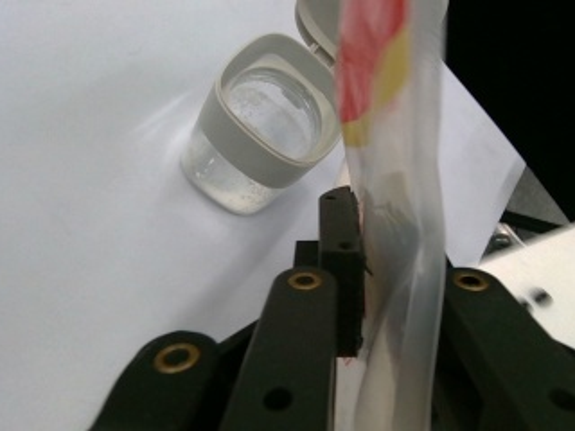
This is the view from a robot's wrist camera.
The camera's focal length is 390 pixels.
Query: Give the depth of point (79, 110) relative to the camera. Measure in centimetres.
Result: 27.4 centimetres
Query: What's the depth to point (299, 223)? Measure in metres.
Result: 0.317 metres
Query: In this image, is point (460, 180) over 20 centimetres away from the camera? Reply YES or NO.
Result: YES
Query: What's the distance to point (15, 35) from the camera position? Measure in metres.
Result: 0.271 metres
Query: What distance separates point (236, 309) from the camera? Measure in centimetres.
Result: 27.9 centimetres
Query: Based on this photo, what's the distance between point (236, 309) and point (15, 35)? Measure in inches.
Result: 9.2 inches
